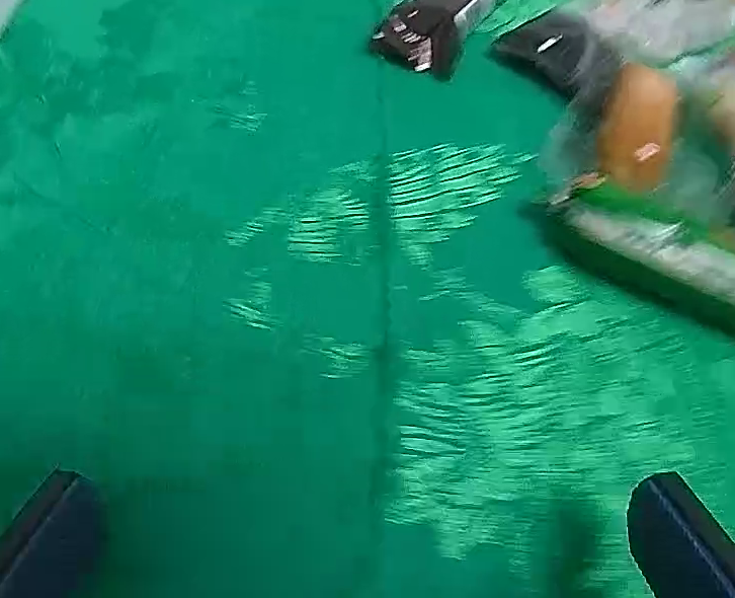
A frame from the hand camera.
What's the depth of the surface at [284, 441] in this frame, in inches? 4.9 in
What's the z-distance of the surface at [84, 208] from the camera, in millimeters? 151 mm
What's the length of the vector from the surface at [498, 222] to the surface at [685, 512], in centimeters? 9.5 cm
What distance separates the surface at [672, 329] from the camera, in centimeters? 15.4 cm
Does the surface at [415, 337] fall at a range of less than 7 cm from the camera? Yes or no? no
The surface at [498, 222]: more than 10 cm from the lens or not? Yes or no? yes
